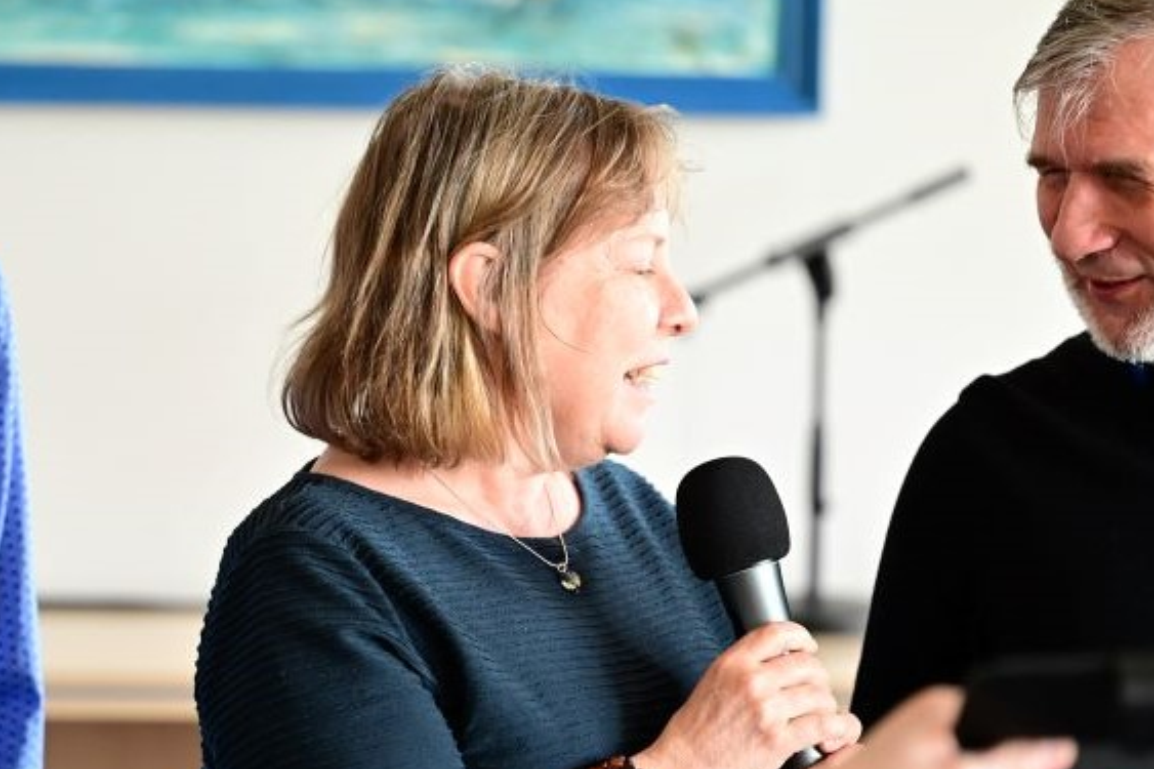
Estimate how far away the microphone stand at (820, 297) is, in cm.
371.9
